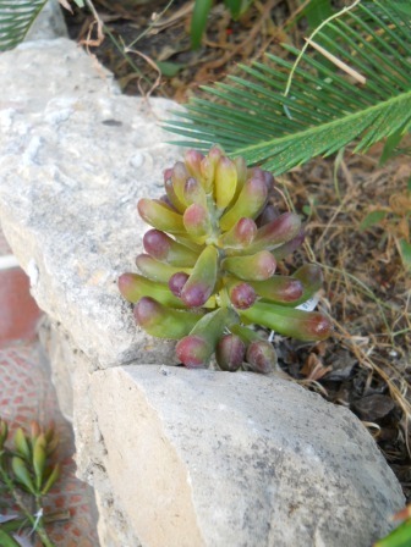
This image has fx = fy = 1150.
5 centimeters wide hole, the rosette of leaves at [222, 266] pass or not No
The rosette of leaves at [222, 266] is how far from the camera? 56.3 centimeters
